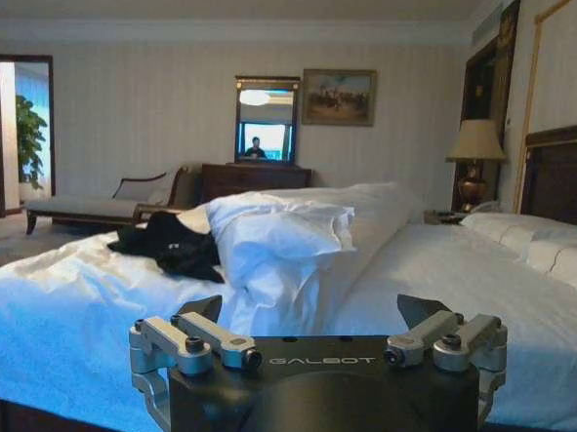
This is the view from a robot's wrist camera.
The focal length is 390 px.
Query: From the camera, how far is pixel (524, 167), in metres?
Result: approximately 2.54 m
Query: Could you estimate how far pixel (308, 43) is from the camera, in metres?
Result: approximately 4.19 m
Query: I'd like the distance from the camera to pixel (155, 52). Report lengths in metres.
Result: approximately 4.41 m
Query: Measure how far pixel (524, 167) and pixel (155, 52) are from each other. Report lengths in metres.
Result: approximately 3.95 m
Query: Looking at this photo, is pixel (511, 75) or pixel (55, 207) farther from where the picture was taken?
Result: pixel (55, 207)
Query: Please determine how far apart pixel (511, 75) and pixel (308, 43) are. Report lengths in metres.
Result: approximately 2.13 m
